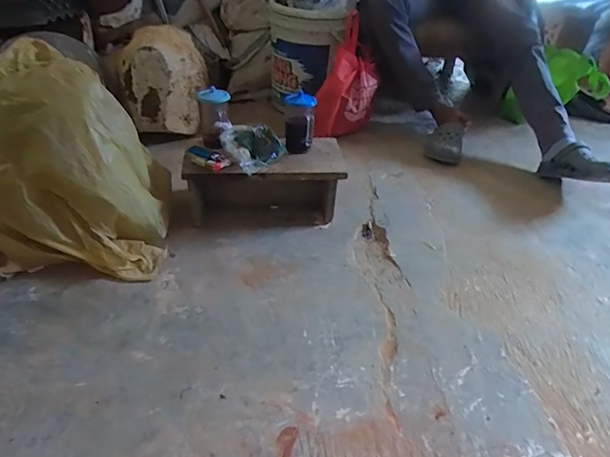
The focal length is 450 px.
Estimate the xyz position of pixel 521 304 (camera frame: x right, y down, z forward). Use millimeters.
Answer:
(441, 155, 916)

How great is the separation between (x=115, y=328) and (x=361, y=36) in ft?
3.476

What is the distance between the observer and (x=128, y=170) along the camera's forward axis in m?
0.935

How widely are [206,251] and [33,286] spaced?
35.5cm

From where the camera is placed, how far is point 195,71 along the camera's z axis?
1.437 metres

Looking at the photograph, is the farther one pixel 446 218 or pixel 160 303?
pixel 446 218

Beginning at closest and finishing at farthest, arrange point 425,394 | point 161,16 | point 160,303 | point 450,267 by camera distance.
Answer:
point 425,394, point 160,303, point 450,267, point 161,16

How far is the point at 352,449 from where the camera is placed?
677 millimetres

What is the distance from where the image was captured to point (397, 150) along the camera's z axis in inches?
56.00

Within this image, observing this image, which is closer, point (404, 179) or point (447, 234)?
point (447, 234)

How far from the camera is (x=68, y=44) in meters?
1.482

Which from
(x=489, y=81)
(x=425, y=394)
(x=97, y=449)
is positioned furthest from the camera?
(x=489, y=81)

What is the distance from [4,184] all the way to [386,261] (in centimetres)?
80.9

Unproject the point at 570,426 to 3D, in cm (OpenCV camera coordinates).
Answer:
(41.6, 31.0, 70.6)

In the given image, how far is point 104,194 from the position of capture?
3.015 ft

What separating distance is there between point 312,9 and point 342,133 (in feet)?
1.282

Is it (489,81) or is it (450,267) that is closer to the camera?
(450,267)

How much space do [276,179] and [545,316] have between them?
0.633 m

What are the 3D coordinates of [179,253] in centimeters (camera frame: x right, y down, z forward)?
(-28.6, 5.6, 103.1)

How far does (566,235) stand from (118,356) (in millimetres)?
1025

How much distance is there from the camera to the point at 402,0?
1.296 metres

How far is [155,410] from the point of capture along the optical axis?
0.709 meters

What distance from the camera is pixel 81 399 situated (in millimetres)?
724
